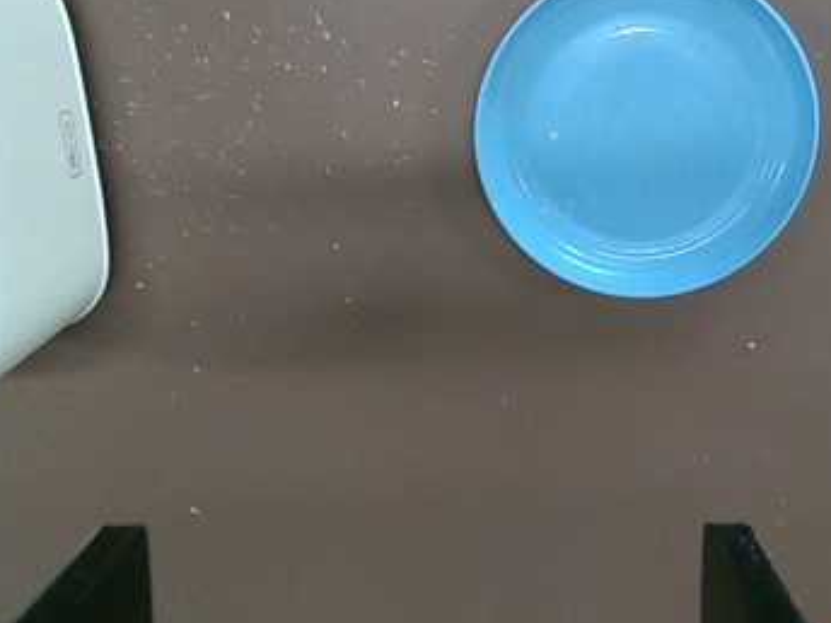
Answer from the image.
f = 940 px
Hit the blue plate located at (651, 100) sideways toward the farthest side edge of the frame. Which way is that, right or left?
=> left
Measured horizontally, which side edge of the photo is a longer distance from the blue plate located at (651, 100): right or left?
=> left
